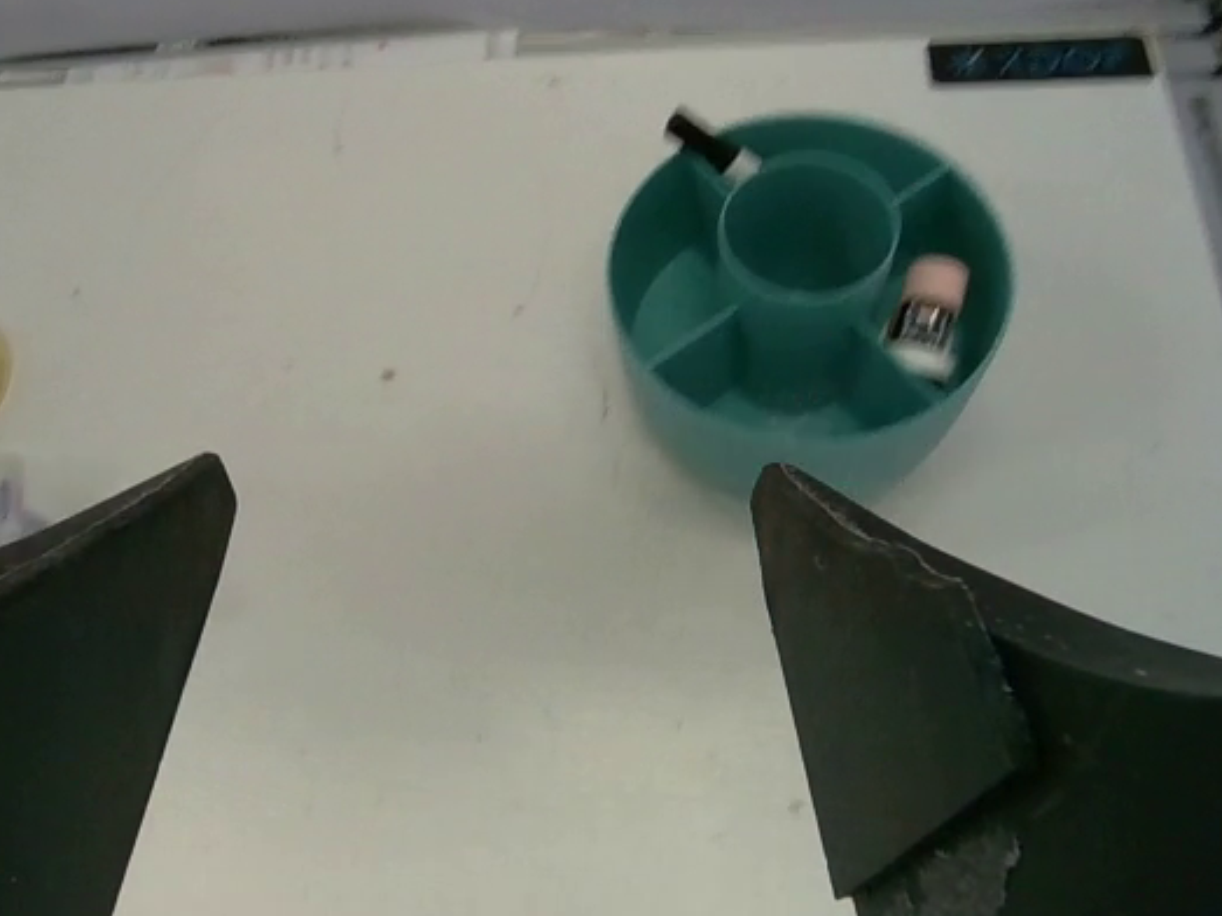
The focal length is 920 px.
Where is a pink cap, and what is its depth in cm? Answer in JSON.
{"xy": [935, 276], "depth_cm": 33.4}
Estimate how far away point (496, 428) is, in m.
0.444
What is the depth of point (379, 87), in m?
0.565
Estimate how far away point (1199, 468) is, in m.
0.378
